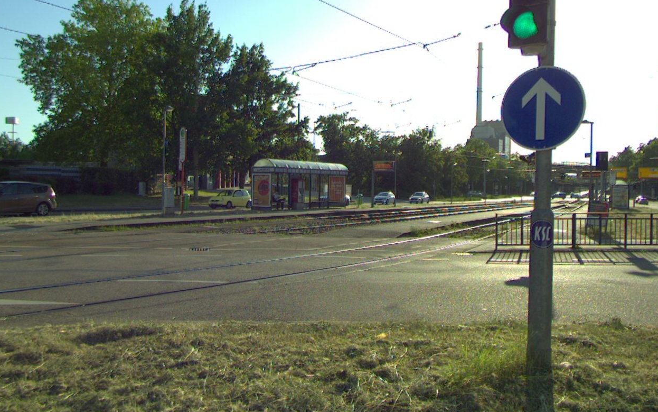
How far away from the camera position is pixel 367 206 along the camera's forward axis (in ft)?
116

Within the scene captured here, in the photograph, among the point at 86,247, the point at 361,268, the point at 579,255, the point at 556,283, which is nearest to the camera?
the point at 556,283

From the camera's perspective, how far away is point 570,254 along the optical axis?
42.7 ft

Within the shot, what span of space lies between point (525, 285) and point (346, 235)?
8.01 metres

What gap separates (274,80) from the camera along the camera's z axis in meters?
52.7

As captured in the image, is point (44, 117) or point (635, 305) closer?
point (635, 305)

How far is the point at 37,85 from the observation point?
47.3 m

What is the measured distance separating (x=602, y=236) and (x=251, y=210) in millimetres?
14729

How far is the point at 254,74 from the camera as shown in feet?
160

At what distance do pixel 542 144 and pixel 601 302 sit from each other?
14.1ft

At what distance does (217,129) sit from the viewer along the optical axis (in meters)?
43.1

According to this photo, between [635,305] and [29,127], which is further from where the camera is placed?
[29,127]

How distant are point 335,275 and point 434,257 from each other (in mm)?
3541

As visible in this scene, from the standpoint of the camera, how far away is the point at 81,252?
1090cm

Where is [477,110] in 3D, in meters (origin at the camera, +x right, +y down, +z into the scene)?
(1.09, -0.69, 4.00)

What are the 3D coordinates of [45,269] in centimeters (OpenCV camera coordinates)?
(-501, 109, 874)

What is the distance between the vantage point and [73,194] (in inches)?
1313

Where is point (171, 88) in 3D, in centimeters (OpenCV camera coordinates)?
(-1263, -905, 4029)

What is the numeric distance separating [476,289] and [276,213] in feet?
58.8

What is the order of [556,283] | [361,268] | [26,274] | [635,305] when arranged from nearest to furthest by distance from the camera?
[635,305], [26,274], [556,283], [361,268]

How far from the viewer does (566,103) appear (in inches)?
152

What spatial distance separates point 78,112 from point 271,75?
2076cm

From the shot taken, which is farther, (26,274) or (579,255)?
(579,255)
